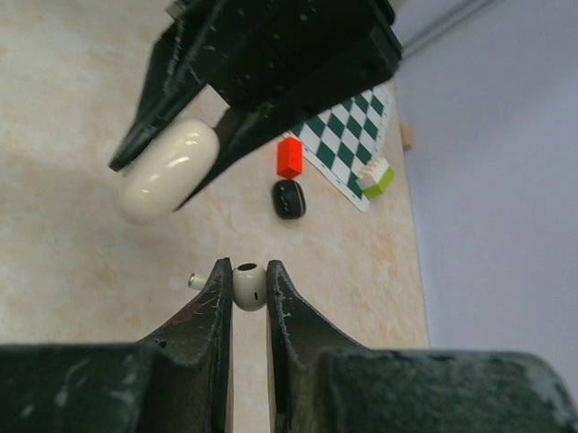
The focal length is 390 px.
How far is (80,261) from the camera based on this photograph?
0.328 metres

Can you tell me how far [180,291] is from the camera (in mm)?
383

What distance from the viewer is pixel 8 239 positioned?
0.971 ft

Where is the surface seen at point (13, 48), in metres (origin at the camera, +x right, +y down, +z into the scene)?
(-0.254, -0.156, 0.343)

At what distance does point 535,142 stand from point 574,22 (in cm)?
20.5

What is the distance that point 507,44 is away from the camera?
28.51 inches

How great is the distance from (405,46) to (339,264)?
57.7 cm

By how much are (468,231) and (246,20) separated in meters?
0.632

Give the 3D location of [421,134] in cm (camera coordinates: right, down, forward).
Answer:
(26.7, -16.6, 81.0)

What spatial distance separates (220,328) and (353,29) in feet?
0.452

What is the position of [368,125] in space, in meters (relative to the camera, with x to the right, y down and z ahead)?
(0.144, -0.167, 0.731)

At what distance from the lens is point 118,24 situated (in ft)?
1.404

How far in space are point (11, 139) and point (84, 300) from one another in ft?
0.500

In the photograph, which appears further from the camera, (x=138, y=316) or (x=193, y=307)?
(x=138, y=316)

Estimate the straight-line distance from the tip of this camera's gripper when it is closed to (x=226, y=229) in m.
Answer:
0.302

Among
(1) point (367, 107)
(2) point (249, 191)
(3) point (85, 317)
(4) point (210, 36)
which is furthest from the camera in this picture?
(1) point (367, 107)

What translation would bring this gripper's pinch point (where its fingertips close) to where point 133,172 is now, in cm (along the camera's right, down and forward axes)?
(-5.0, -3.9, 0.7)

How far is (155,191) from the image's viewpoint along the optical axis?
153mm

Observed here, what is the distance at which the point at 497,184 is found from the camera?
2.200 feet

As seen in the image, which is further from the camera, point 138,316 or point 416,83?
point 416,83

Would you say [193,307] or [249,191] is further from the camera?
[249,191]

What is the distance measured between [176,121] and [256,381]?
1.077 feet

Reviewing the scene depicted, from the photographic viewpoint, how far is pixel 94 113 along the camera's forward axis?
0.378 m

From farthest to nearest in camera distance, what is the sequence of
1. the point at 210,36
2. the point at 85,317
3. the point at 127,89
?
the point at 127,89
the point at 85,317
the point at 210,36

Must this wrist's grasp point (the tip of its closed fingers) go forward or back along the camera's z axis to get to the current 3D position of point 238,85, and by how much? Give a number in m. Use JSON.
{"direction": "forward", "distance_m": 0.054}

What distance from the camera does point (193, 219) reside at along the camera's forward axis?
418mm

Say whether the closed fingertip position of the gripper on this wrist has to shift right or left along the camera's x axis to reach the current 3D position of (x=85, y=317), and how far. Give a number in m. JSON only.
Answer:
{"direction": "left", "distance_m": 0.159}
